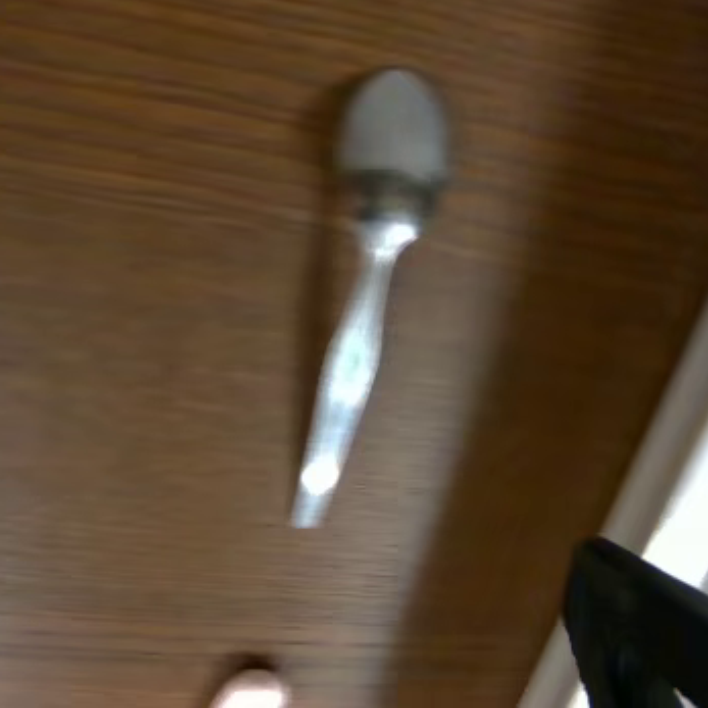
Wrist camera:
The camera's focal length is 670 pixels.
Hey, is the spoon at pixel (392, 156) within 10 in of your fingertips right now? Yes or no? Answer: Yes
